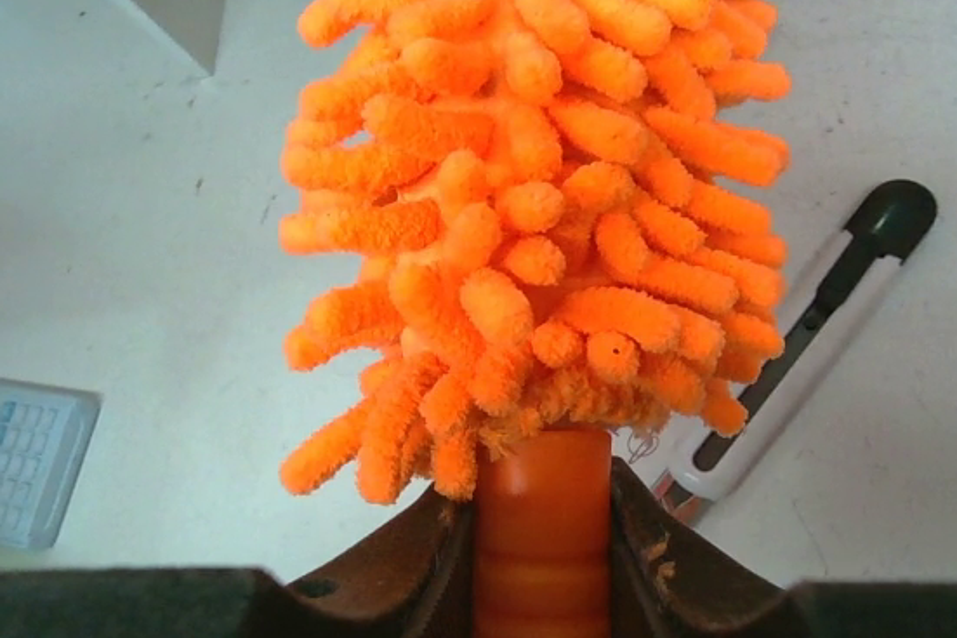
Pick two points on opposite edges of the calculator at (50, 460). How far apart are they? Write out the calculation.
True span ≈ 8.4 cm
Opposite edges: (50, 388), (50, 546)
Apparent span = 546 − 388 = 158 px
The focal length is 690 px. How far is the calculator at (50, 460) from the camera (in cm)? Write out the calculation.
Depth = focal length × true span ÷ apparent span = 690 × 8.4 ÷ 158 = 36.7 cm
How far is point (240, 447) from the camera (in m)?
0.340
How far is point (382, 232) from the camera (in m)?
0.110
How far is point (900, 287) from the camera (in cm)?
27.1
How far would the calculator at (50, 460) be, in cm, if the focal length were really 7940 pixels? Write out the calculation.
Depth = focal length × true span ÷ apparent span = 7940 × 8.4 ÷ 158 = 422.1 cm
